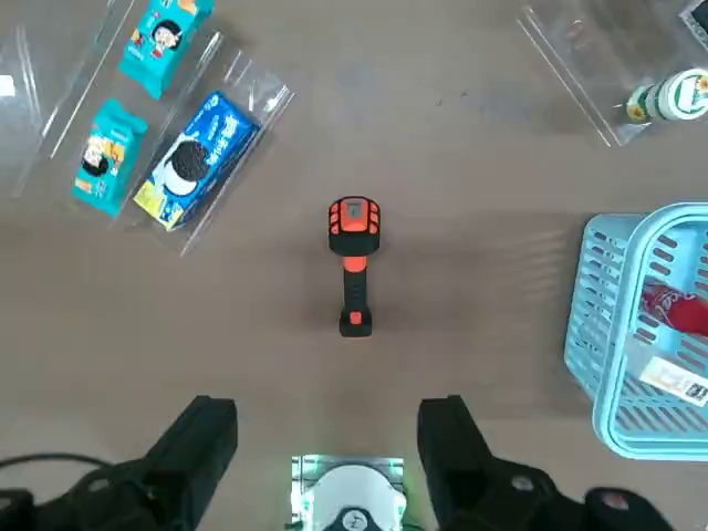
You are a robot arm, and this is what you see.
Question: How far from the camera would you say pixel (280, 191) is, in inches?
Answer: Roughly 24.8 inches from the viewpoint.

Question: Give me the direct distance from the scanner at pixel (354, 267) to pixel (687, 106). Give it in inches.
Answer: Roughly 17.2 inches in a straight line.

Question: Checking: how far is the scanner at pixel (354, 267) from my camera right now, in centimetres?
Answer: Its depth is about 58.3 centimetres.

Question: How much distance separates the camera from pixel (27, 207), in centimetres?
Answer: That's 63.8 centimetres.

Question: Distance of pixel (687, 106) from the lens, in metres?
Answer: Roughly 0.489 metres.

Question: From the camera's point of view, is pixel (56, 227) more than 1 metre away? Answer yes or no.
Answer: no

